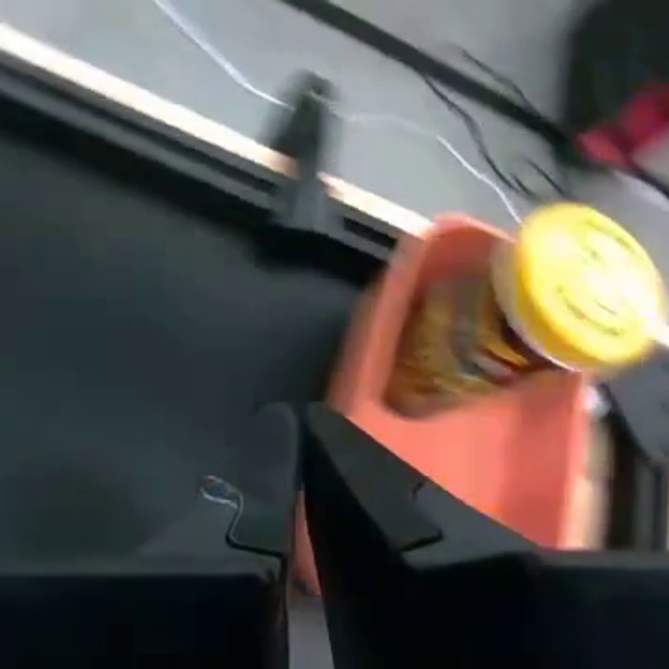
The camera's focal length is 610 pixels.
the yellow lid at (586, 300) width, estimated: 0.046 metres.
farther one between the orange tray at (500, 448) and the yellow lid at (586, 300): The orange tray.
